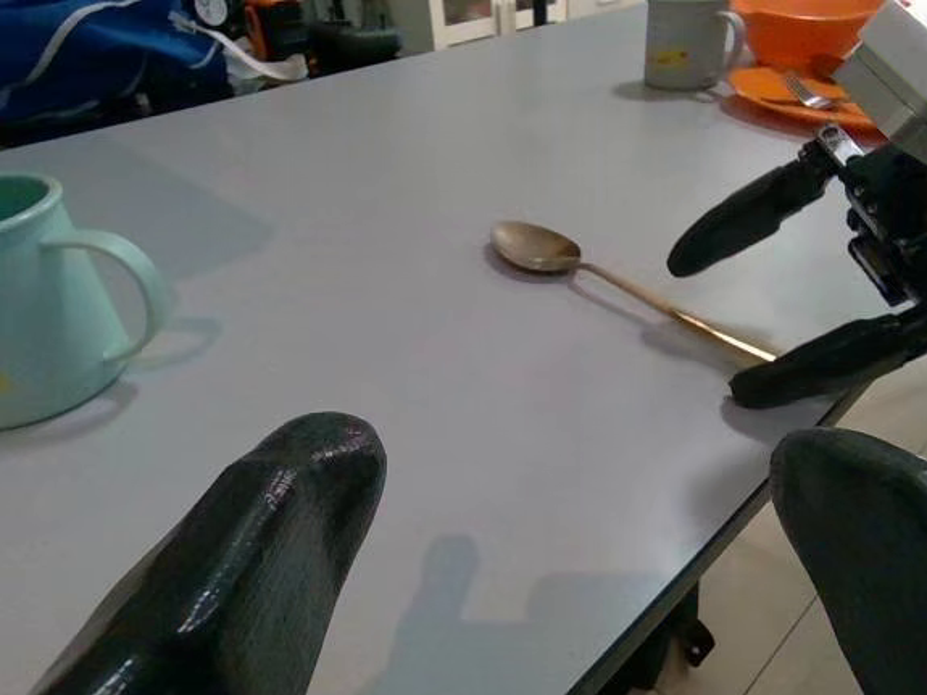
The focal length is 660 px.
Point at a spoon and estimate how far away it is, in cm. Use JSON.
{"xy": [539, 250], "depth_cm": 35.4}
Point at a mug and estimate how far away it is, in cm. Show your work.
Pixel: (685, 60)
Opposite edges: (647, 45), (742, 45)
Apparent size = 742 - 647 = 95 px
True size ≈ 8.8 cm
Distance = focal length × true size / apparent size = 660 × 8.8 / 95 = 61.1 cm
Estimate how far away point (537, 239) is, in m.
0.363
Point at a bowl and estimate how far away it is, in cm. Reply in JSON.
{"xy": [797, 47], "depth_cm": 63.6}
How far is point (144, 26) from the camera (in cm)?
68.6
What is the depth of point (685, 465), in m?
0.230
